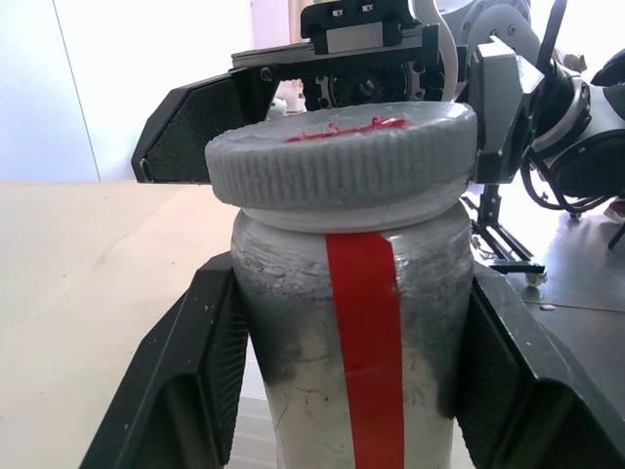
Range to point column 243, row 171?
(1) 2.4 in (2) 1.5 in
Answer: 1
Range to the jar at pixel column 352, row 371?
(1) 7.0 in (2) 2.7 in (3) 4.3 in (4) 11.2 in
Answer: 2
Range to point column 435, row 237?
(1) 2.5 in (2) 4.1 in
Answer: 1
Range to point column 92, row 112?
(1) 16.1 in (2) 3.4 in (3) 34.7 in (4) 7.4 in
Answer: 3
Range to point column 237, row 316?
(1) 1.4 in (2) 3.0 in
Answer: 2
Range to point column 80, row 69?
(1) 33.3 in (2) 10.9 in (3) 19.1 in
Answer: 1
